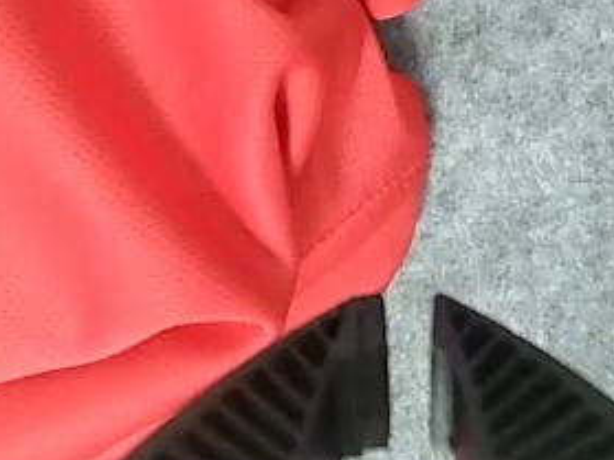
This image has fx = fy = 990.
Does the spot at x=562, y=351 appear deeper in the image than the spot at x=188, y=362? (Y/N) -> Y.
Depth of the spot at x=421, y=254 from the viewer? Answer in a sentence. -> The spot at x=421, y=254 lies at roughly 23.0cm from the camera.
is the spot at x=601, y=269 further away than 13cm from cam
(Y/N) -> Y.
Range to the spot at x=45, y=434? Answer in a sentence. -> The spot at x=45, y=434 lies at roughly 19.6cm from the camera.
How far does the camera sit from the spot at x=590, y=432? Answer in a sentence. -> The spot at x=590, y=432 appears at a camera distance of 10.0cm.
What's the distance from my viewpoint to the spot at x=201, y=168? Answer in a sentence. -> In camera coordinates, the spot at x=201, y=168 has a depth of 17.3cm.
Measure the straight-line distance from the spot at x=421, y=254 to the spot at x=201, y=168. Answer in a sentence. -> Measured in 3D, the distance from the spot at x=421, y=254 to the spot at x=201, y=168 is 7.4cm.
